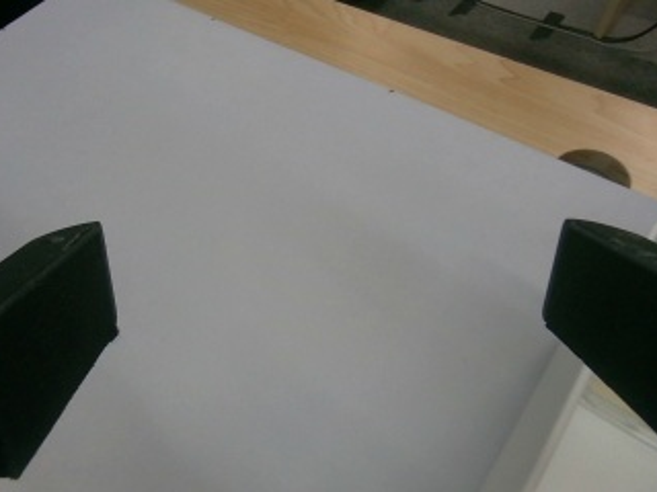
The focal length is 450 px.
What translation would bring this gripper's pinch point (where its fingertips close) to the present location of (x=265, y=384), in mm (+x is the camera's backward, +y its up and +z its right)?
(-131, -70, -35)

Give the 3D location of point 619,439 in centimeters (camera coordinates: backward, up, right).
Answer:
(-21.8, -9.1, 13.6)

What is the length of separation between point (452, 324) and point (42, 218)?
11.61 inches

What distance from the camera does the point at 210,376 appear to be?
0.815ft

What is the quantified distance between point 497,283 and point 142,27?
1.316ft

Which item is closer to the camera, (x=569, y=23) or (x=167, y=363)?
(x=167, y=363)

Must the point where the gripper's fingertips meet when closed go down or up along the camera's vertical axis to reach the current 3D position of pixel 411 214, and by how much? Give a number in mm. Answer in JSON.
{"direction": "up", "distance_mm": 27}

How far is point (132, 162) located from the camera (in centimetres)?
33.6

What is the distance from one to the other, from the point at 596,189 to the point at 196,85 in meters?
0.312

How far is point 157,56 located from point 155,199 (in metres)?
0.168

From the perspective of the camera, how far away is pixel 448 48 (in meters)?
0.405

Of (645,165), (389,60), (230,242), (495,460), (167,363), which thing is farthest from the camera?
(389,60)

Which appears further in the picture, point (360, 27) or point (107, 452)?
point (360, 27)

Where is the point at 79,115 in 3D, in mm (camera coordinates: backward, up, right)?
(-369, 112, -215)

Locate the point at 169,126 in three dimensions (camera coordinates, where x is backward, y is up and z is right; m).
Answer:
(-0.353, 0.097, -0.129)

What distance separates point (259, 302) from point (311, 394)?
63 mm

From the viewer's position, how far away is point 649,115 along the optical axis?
34.9cm

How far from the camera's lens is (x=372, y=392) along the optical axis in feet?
0.780

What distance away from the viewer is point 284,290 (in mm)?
272

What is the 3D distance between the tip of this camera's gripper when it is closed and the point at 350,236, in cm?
17.6

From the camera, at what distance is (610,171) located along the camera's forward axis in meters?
0.327

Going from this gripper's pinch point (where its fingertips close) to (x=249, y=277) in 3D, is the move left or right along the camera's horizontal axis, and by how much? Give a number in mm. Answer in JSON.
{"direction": "left", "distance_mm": 51}

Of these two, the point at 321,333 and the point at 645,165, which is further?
the point at 645,165

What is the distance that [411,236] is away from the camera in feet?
0.933

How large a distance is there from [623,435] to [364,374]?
0.123m

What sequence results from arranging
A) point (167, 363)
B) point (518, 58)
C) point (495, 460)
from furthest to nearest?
point (518, 58), point (167, 363), point (495, 460)

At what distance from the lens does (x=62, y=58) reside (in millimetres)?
411
